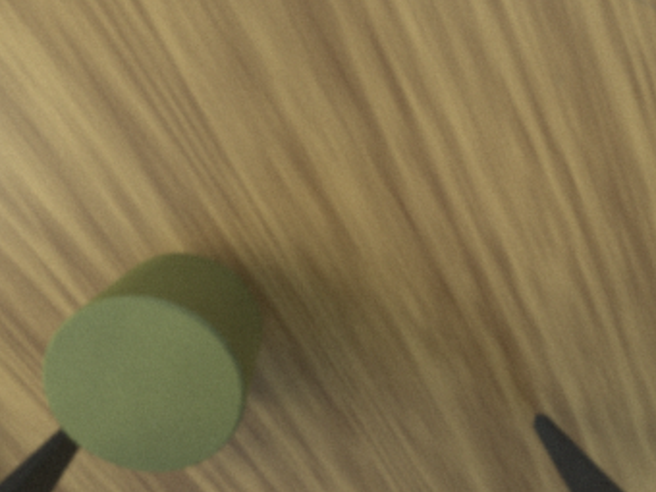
Straight-line distance, pixel (190,26) to the cylinder at (157,363)? Give it in centimetres. Number only. Answer: 6.5
Tell me the distance between the camera and the cylinder at (157,363). Give it in centimetres. Number only. Answer: 7.9
How much further from the camera does pixel (504,402) appear to be than pixel (190,26)? Give it in centimetres. Number only. Answer: 2.2
